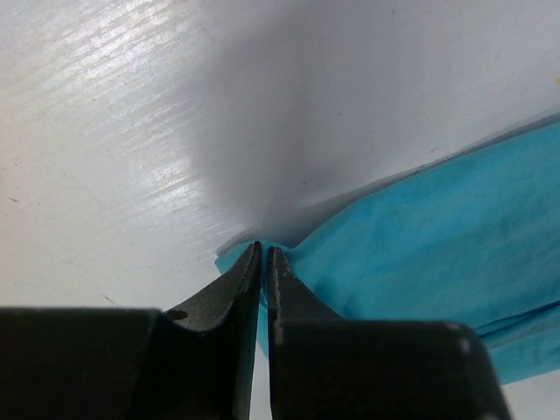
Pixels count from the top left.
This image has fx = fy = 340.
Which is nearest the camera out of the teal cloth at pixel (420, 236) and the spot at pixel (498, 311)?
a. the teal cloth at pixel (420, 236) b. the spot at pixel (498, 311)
a
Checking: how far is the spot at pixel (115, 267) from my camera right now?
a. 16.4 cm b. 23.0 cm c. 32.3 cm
a
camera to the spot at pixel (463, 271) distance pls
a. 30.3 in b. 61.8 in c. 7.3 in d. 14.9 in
c
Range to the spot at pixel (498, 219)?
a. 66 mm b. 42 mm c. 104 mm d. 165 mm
d
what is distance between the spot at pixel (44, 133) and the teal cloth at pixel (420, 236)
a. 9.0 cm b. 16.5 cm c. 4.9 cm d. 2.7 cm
b
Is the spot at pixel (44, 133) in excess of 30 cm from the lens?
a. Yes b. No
b
